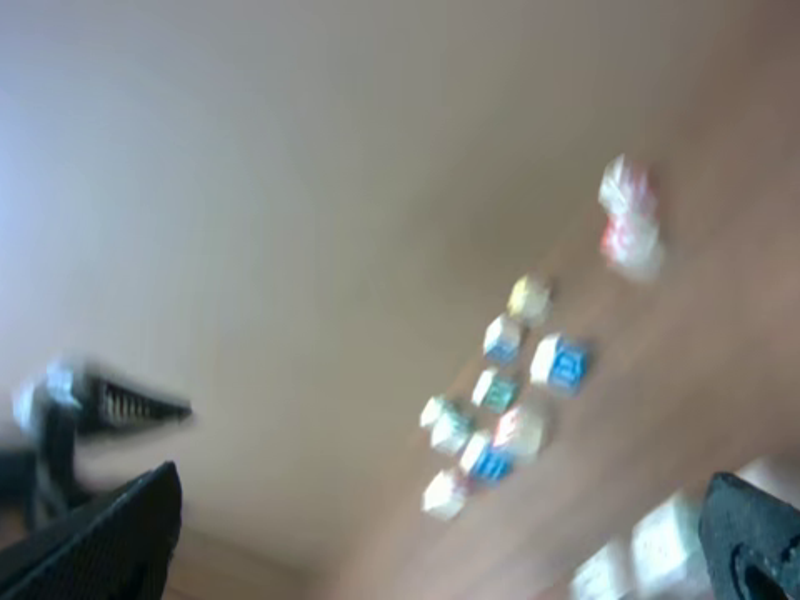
the blue-marked cube at [559, 364] horizontal side vs hand:
Right.
forward reach from the gripper tips to the blue-marked cube at [559, 364]:
315 mm.
